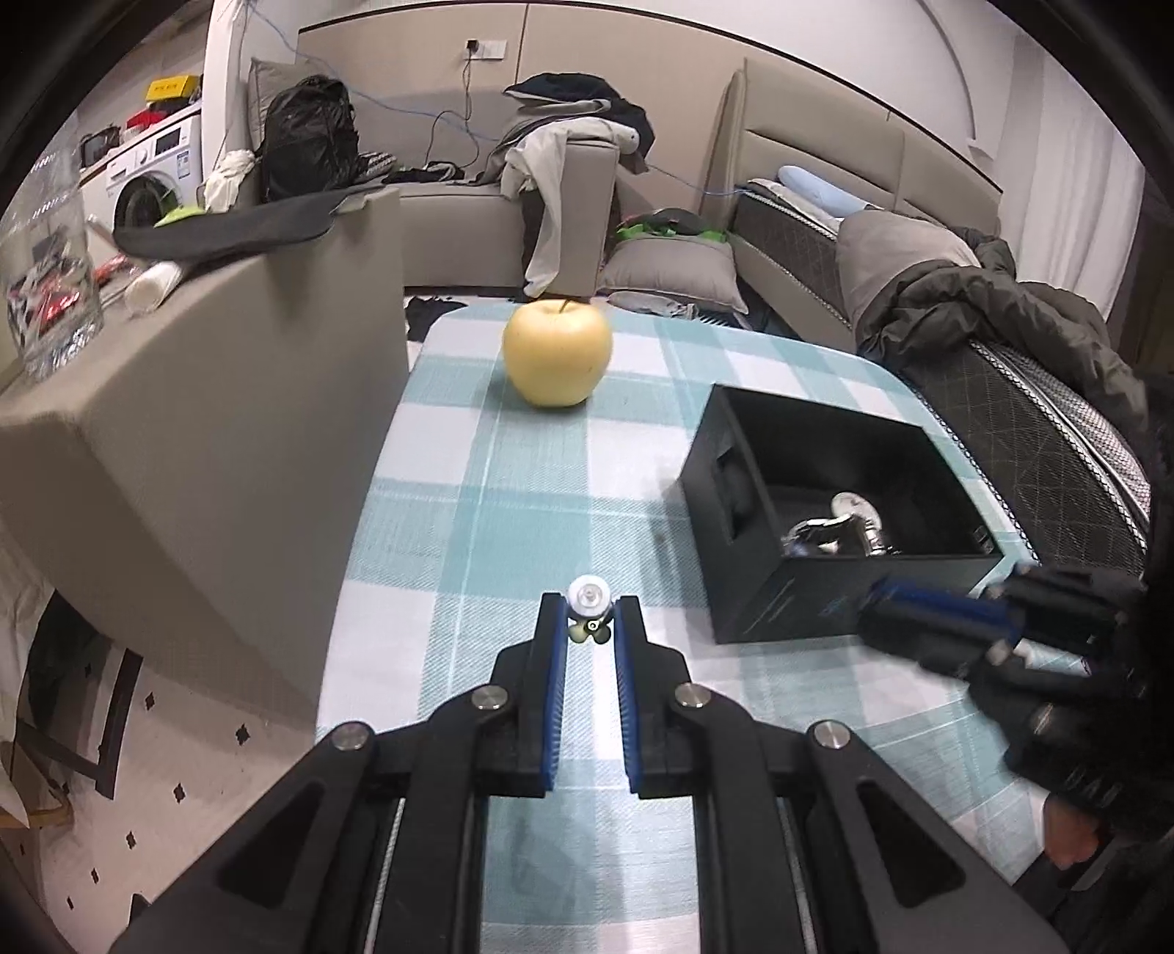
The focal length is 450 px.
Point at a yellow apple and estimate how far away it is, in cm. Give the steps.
Location: (556, 346)
Endpoints: (502, 353), (611, 353)
Span in the image = 611 - 502 = 109 px
Actual span ~ 7.0 cm
Distance = focal length * actual span / span in the image = 450 * 7.0 / 109 = 28.9 cm
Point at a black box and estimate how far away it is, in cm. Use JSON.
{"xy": [768, 461], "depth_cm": 26.8}
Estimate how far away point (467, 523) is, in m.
0.233
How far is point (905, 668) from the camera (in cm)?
20.0
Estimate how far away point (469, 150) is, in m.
1.217
